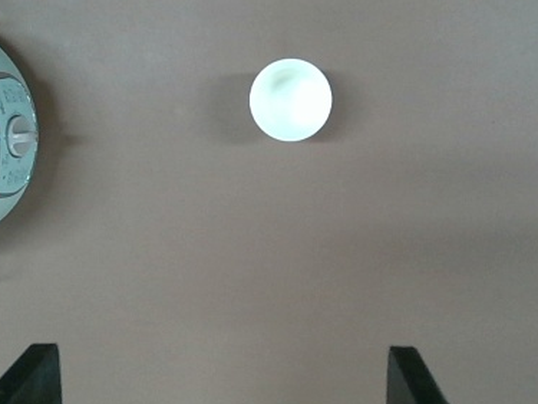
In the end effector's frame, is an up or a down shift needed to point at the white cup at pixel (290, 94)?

Up.

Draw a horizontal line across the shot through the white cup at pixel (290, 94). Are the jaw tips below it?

Yes.

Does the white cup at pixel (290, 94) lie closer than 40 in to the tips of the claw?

Yes.

